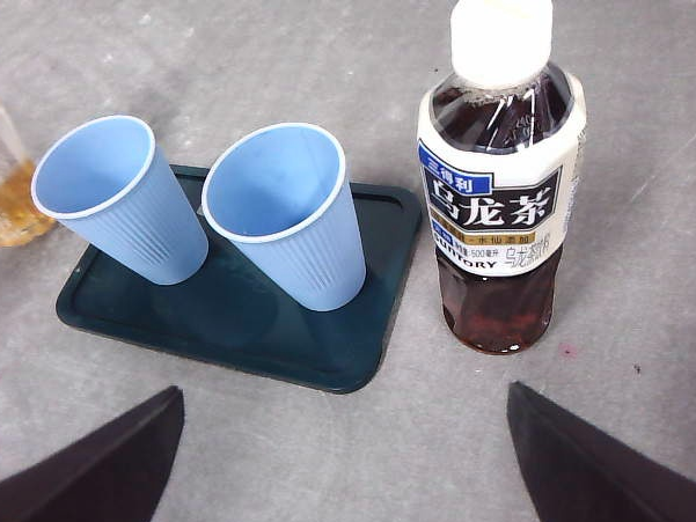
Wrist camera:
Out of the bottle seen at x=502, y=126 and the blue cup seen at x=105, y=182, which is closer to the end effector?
The bottle
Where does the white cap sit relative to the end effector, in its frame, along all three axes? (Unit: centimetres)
Right: 4.7 centimetres, up: 8.2 centimetres and forward: 7.2 centimetres
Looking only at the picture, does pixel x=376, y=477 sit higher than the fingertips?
No
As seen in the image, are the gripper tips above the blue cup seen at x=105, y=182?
No
